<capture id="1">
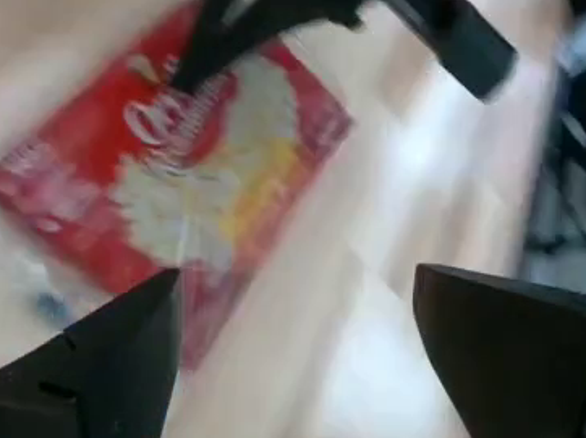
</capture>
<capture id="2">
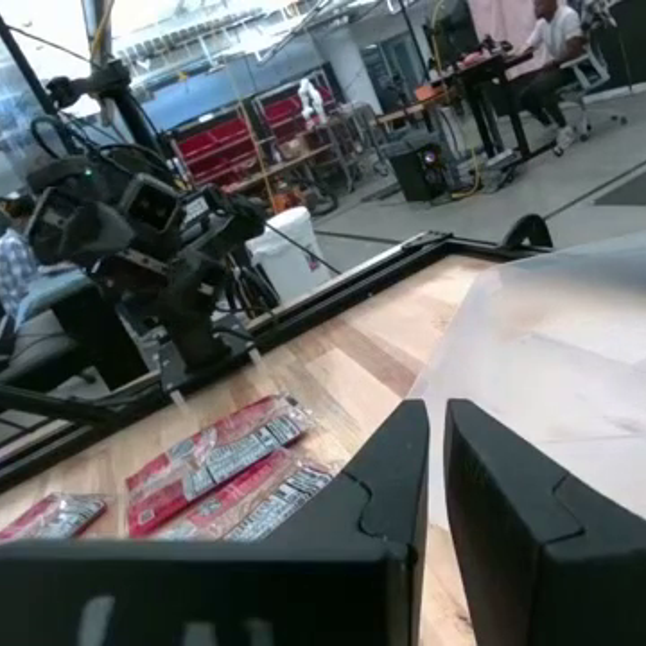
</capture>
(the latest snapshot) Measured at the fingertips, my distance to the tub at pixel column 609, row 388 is 322 millimeters.
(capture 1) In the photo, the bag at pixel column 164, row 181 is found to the left of the gripper.
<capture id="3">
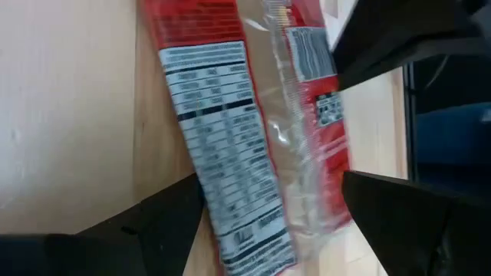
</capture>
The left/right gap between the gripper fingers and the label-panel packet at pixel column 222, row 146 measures 19 millimeters to the left.
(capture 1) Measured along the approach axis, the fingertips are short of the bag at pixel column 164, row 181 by 114 millimeters.
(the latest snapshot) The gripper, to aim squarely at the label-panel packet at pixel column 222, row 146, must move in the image up.
